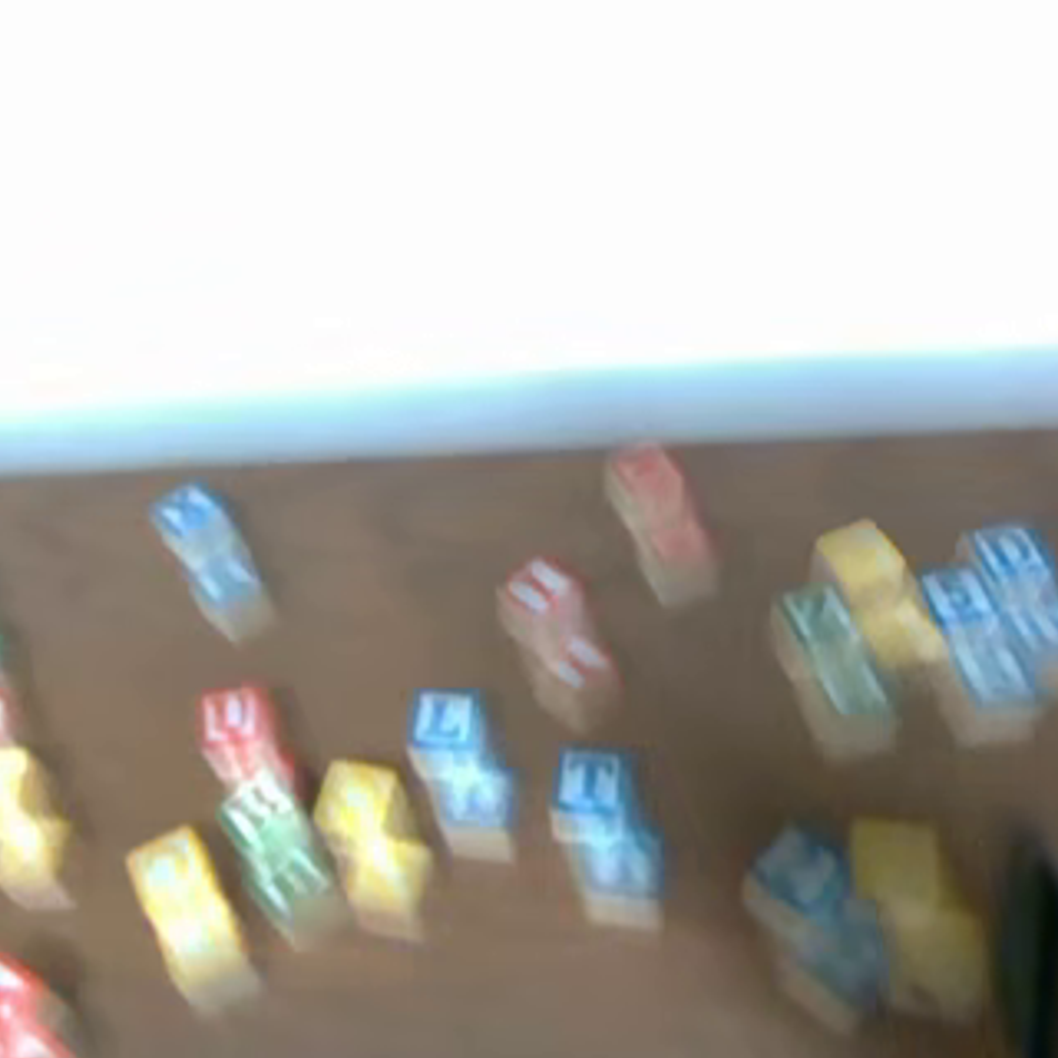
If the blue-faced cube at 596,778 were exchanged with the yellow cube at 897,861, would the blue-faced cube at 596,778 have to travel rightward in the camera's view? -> yes
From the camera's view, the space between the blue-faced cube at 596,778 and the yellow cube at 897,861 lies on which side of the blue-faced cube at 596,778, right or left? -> right
